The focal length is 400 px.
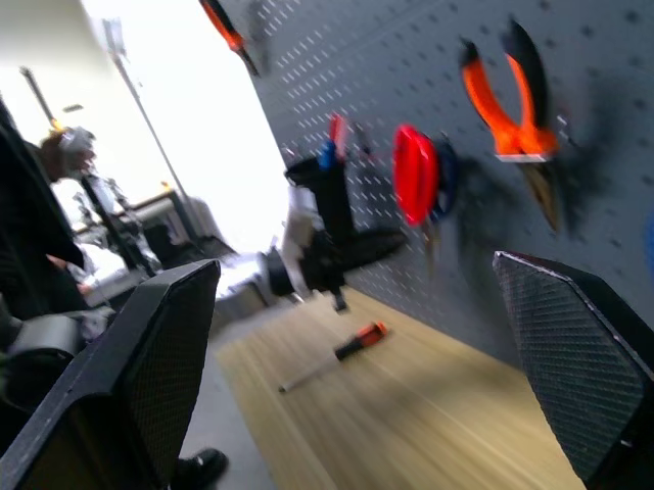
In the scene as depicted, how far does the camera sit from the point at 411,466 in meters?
0.395

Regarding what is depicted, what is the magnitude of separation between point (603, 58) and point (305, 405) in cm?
48.4

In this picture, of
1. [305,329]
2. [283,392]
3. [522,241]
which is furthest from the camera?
[305,329]

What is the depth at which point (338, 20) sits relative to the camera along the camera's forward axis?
1.466 ft

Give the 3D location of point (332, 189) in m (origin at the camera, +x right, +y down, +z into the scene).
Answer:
(0.014, -0.069, 0.497)

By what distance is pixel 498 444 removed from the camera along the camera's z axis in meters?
0.380

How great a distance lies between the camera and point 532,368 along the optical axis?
8.8 centimetres

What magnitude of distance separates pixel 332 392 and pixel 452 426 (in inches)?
6.85

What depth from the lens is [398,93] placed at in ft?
1.371

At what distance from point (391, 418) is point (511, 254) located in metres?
0.415

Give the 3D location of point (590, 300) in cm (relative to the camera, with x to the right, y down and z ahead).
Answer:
(4.7, 1.0, 6.9)

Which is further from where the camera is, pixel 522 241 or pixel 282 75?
pixel 282 75

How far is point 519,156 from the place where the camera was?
0.883ft

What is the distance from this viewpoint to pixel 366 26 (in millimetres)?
414

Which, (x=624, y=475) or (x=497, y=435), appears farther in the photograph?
(x=497, y=435)

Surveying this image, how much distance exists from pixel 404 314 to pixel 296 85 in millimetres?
394

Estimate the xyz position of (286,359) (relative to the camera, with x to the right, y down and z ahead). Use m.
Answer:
(-0.056, 0.187, 0.661)

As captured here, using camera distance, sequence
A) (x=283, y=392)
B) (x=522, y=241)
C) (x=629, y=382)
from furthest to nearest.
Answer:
(x=283, y=392) > (x=522, y=241) > (x=629, y=382)

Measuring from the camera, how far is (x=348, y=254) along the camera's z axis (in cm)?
41.4

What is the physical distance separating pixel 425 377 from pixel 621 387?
1.540 feet

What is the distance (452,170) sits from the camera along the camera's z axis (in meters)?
0.367

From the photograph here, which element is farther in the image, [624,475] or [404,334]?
[404,334]

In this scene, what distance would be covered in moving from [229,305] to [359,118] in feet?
0.894
